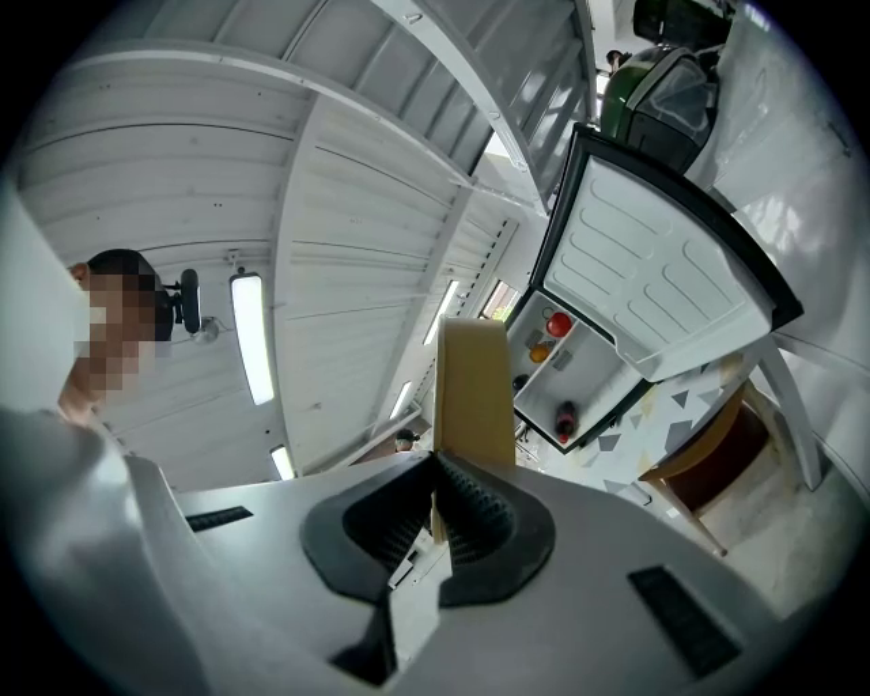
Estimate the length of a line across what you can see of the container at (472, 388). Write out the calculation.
Actual size ≈ 4.5 cm
Opposite edges: (437, 392), (510, 392)
Size in pixels = 510 - 437 = 73 px
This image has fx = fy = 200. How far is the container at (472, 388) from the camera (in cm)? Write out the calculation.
Distance = focal length * actual size / size in pixels = 200 * 4.5 / 73 = 12.3 cm
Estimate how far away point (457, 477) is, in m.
0.09
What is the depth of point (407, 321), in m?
3.12
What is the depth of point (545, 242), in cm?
39.0
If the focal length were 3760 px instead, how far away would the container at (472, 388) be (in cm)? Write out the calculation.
Distance = focal length * actual size / size in pixels = 3760 * 4.5 / 73 = 231.8 cm
